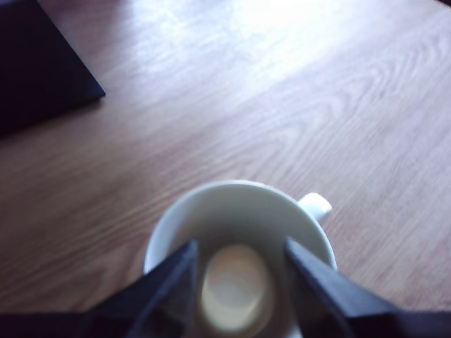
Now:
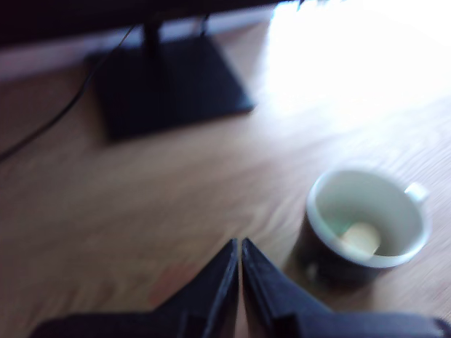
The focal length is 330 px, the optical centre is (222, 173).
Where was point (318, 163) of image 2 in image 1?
[198, 164]
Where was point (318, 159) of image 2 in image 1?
[199, 158]
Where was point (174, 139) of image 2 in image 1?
out of view
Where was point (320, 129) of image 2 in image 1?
[199, 113]
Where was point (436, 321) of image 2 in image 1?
on the gripper
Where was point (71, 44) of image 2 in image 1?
out of view
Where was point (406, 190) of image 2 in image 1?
[304, 205]
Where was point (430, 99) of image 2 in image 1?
[329, 55]
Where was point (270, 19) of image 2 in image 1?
out of view
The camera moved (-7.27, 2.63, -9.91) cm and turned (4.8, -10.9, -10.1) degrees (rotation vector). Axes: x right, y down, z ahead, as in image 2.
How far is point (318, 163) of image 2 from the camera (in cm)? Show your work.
Match in image 1: (198, 164)
Lens distortion: small
Corrected for the turn = (198, 164) rotated by (-4.8, 10.9, 10.1) degrees = (260, 193)
Disparity in x = 260 − 318 = -58 px
Pixels from centre = 260 − 222 = 38 px
Depth = (focal length × move right − pixels from centre × move ahead) / disparity = (330 × (-7.27) − 38 × (-9.91)) / (-58) = (-2399.1 − (-376.58)) / (-58) = -2022.52 / (-58) = 34.9 cm
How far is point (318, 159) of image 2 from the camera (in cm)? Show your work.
Match in image 1: (199, 158)
Lens distortion: small
Corrected for the turn = (199, 158) rotated by (-4.8, 10.9, 10.1) degrees = (262, 187)
Disparity in x = 262 − 318 = -56 px
Pixels from centre = 262 − 222 = 40 px
Depth = (focal length × move right − pixels from centre × move ahead) / disparity = (330 × (-7.27) − 40 × (-9.91)) / (-56) = (-2399.1 − (-396.4)) / (-56) = -2002.7 / (-56) = 35.8 cm
